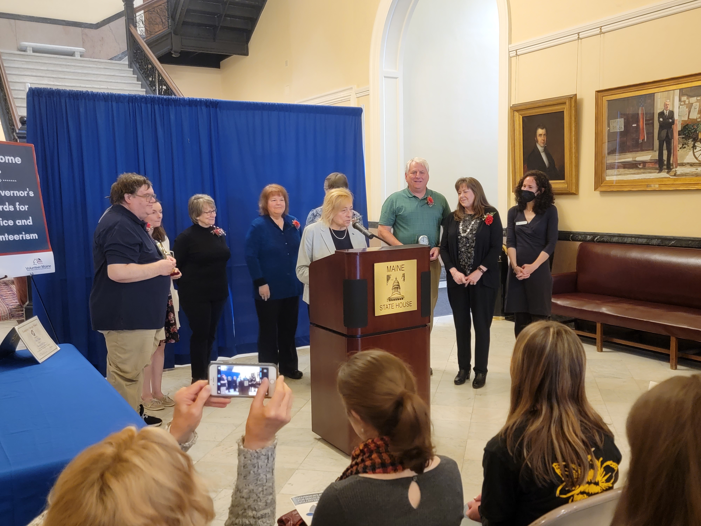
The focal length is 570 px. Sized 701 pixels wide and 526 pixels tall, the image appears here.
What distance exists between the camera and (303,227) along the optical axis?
5.54m

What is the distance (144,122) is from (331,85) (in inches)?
182

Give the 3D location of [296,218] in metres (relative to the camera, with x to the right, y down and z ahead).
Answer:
(-0.51, -0.43, 5.42)

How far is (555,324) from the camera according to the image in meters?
1.71

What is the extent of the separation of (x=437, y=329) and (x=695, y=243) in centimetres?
251

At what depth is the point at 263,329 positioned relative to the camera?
437 centimetres

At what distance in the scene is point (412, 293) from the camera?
311 centimetres

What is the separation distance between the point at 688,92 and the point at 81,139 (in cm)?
497

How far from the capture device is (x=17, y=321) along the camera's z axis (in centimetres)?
687

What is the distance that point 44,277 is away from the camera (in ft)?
14.0

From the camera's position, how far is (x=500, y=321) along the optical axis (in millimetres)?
6430

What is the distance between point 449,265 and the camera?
4.21 metres

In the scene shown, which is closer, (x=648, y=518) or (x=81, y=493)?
(x=81, y=493)

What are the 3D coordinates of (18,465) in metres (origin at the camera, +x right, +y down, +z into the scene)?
(-0.95, 0.58, 1.63)

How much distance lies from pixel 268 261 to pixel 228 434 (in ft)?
4.46

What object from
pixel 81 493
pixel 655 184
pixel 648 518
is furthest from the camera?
pixel 655 184

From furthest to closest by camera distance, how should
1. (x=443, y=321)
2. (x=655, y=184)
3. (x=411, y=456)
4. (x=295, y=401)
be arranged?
(x=443, y=321) > (x=655, y=184) > (x=295, y=401) > (x=411, y=456)

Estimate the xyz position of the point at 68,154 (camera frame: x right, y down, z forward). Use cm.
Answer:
(-215, -82, 433)

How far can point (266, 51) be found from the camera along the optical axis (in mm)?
10617

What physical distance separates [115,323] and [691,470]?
2.69 metres

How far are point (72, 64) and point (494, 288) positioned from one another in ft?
27.1

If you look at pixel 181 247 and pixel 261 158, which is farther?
pixel 261 158

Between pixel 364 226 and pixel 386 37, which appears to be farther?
pixel 386 37
